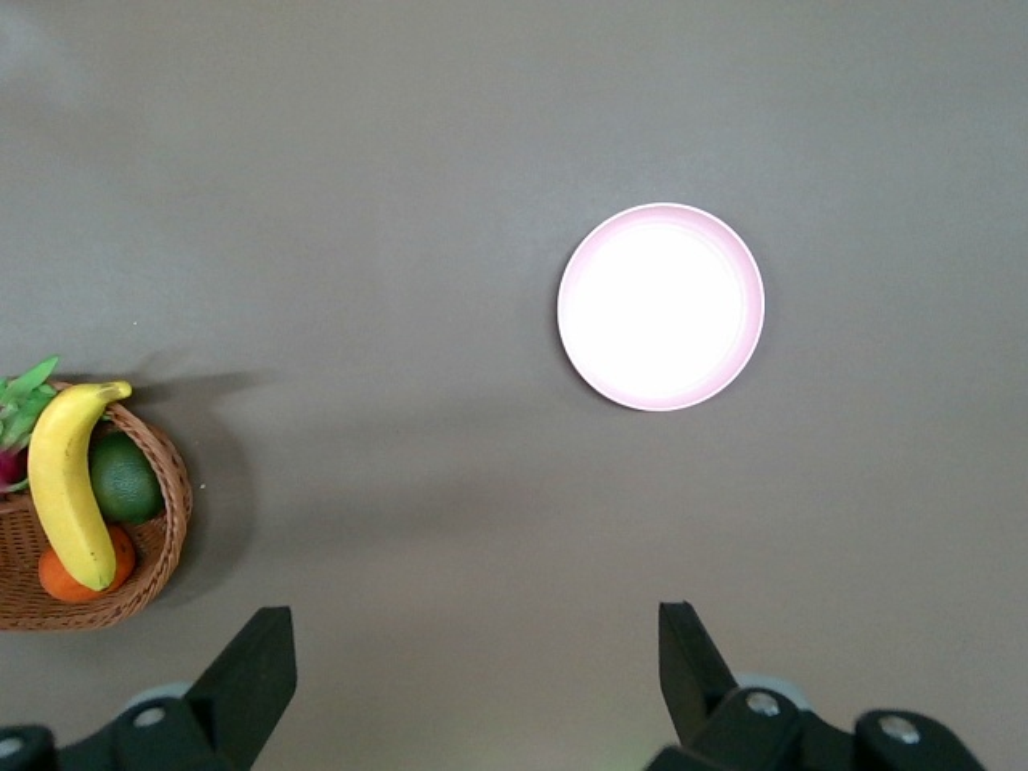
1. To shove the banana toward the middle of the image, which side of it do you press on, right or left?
left
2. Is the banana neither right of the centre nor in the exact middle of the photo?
yes
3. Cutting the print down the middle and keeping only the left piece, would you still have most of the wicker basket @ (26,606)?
yes
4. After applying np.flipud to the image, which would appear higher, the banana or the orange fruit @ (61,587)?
the orange fruit
